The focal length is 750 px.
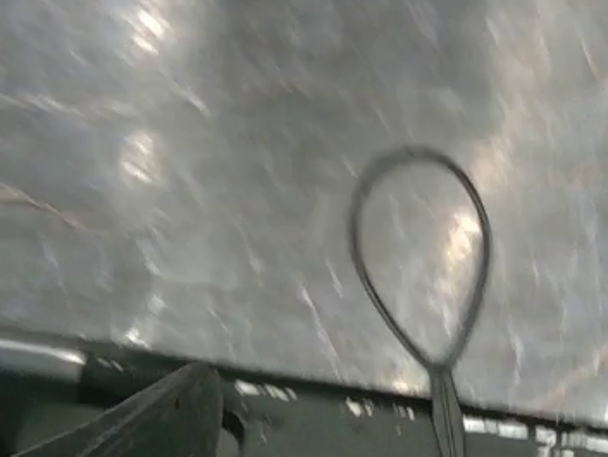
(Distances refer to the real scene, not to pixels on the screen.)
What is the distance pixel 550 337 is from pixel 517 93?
0.081 meters

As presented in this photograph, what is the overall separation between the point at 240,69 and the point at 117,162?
41 millimetres

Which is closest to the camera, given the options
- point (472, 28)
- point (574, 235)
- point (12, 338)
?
point (472, 28)

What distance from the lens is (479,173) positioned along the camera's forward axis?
0.202 metres

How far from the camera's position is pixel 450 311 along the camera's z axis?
0.223 m

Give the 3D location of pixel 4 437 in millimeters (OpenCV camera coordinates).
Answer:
(-89, 64, 238)

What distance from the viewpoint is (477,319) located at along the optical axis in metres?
0.224

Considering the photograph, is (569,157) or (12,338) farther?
(12,338)

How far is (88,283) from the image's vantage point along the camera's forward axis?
223mm

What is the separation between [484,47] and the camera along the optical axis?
187 millimetres

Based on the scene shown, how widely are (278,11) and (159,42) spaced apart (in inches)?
1.17

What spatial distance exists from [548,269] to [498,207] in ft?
0.088

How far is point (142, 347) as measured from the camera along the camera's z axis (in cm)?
23.2

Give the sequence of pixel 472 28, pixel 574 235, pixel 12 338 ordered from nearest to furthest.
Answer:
pixel 472 28 < pixel 574 235 < pixel 12 338

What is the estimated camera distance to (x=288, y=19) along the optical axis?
187 mm

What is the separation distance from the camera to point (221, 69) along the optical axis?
0.193 metres

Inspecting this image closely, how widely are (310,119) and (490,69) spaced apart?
0.157 ft

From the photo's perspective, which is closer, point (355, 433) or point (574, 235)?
point (574, 235)

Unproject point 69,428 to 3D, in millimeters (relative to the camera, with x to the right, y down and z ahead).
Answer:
(-70, 61, 237)

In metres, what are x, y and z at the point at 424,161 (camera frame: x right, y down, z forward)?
(0.033, -0.018, 0.201)

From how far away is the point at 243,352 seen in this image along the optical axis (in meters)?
0.232

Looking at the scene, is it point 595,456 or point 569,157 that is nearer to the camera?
point 569,157

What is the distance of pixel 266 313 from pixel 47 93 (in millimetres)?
82
